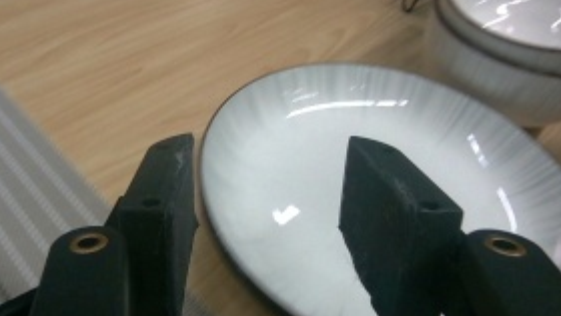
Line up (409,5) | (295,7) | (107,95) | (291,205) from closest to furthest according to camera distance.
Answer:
(291,205), (107,95), (295,7), (409,5)

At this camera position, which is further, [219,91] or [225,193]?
[219,91]

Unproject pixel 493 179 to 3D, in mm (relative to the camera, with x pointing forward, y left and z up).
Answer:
(247, -113, -11)

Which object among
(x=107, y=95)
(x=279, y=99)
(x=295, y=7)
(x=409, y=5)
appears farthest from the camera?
(x=409, y=5)

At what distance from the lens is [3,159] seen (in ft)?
0.764

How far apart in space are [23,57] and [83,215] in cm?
16.2

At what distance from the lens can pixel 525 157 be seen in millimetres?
242

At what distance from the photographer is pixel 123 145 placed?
0.255m

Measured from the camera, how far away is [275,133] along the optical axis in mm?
253

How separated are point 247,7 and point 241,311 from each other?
11.23 inches

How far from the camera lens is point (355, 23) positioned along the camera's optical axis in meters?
0.394

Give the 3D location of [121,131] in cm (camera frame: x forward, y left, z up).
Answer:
(26.3, 10.0, 1.7)

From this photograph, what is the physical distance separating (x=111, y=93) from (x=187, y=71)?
0.058 m

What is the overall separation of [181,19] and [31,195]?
0.207 m

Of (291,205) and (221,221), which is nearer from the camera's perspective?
(221,221)

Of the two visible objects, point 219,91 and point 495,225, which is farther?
point 219,91

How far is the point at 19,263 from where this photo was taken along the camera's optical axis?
0.630 feet

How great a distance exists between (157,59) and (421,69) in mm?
205

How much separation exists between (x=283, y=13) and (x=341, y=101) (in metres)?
0.157

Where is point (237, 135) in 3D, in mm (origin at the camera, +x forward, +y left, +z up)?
(232, 24, 12)

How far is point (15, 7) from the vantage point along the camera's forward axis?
34.9 cm

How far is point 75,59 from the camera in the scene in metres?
0.308

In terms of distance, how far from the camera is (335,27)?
384 millimetres
